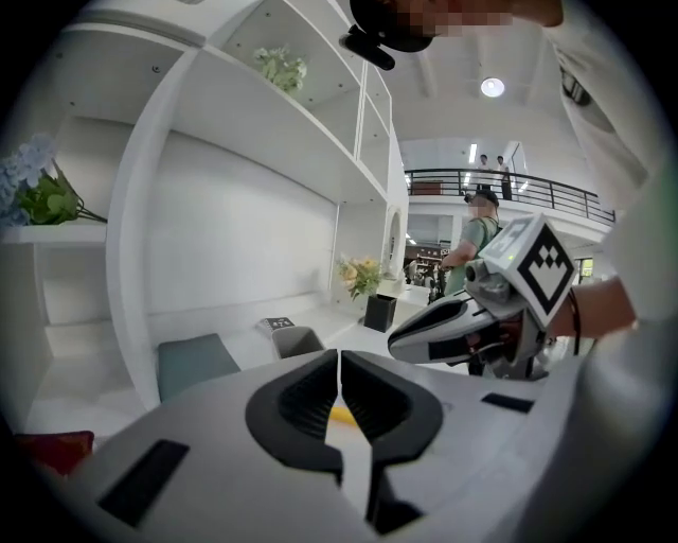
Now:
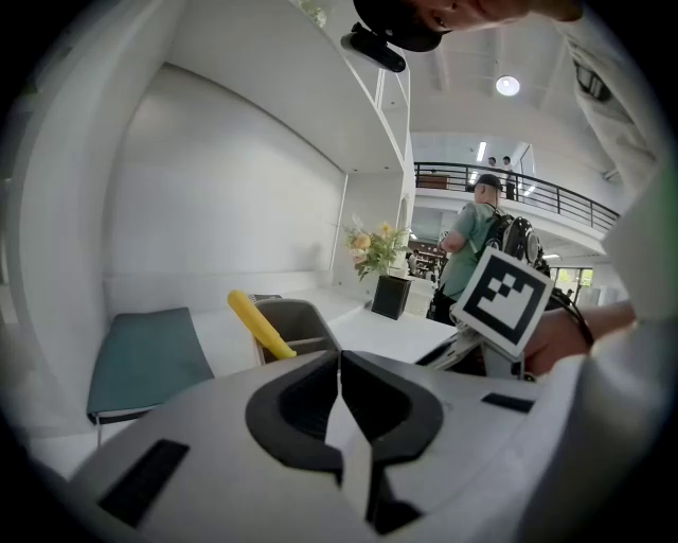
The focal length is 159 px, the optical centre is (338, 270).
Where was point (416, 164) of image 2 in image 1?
[409, 173]
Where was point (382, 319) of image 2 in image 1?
[373, 332]
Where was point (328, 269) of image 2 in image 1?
[327, 290]
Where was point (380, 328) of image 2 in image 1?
[371, 340]
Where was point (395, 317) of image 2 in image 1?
[383, 330]
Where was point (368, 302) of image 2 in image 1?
[361, 318]
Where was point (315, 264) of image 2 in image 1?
[315, 287]
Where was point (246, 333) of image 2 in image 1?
[266, 351]
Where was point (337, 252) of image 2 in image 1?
[333, 276]
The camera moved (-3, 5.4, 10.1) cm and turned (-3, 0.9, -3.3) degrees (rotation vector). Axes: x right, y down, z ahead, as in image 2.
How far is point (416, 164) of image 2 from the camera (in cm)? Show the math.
Match in image 1: (409, 173)
Lens distortion: too large to triangulate
Estimated depth: about 373.9 cm
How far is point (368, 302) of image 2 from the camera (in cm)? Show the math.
Match in image 1: (361, 318)
Lens distortion: small
Corrected for the turn = (361, 318) rotated by (3, -0.9, 3.3) degrees = (356, 310)
Shift in x = 356 - 368 = -12 px
Pixels from centre = 356 - 338 = 18 px
Depth = (focal length * move right - pixels from centre * move ahead) / shift = (159 * (-3) - 18 * 10.1) / (-12) = (-477 - 181.8) / (-12) = -658.8 / (-12) = 54.9 cm
